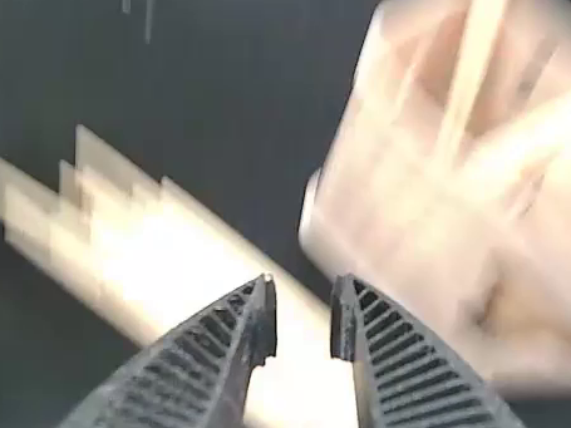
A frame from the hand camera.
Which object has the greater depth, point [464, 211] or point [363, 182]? point [363, 182]
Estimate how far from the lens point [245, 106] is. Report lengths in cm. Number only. 32.0
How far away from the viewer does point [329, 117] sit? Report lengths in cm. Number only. 32.6
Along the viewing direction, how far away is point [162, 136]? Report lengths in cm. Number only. 31.0
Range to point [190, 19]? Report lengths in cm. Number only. 33.2
